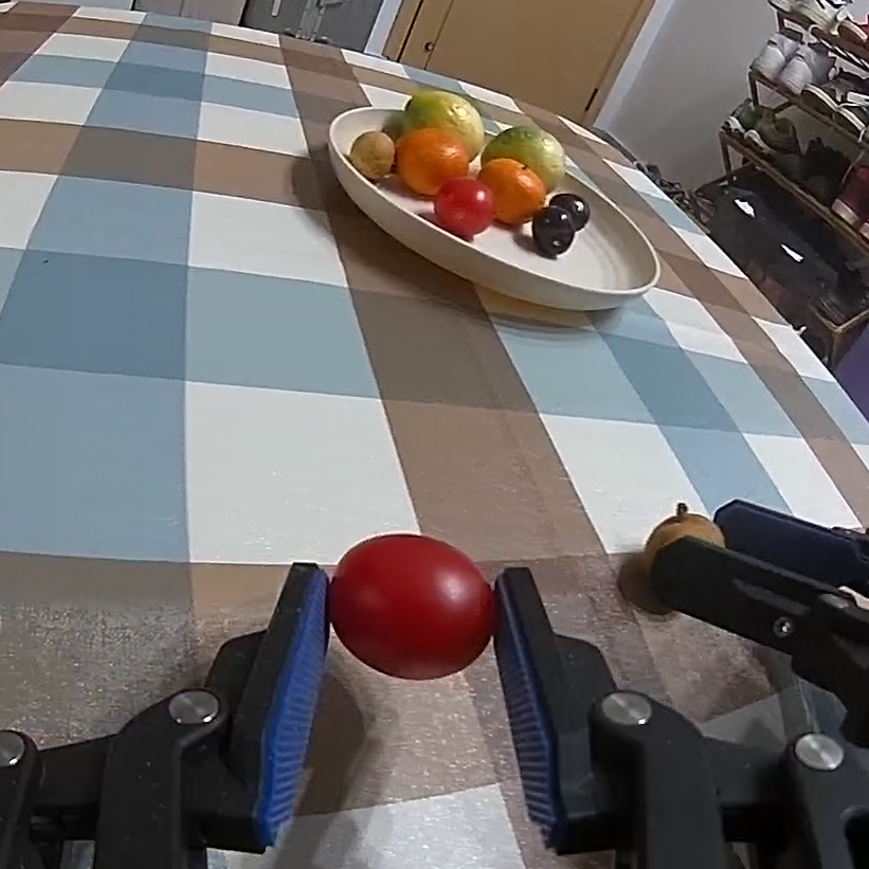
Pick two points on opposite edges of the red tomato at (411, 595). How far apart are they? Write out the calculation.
True size ≈ 2.9 cm
Opposite edges: (411, 533), (411, 680)
Size in pixels = 680 − 533 = 147 px
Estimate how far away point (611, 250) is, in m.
0.387
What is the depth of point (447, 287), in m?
0.295
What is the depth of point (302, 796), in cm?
12.2
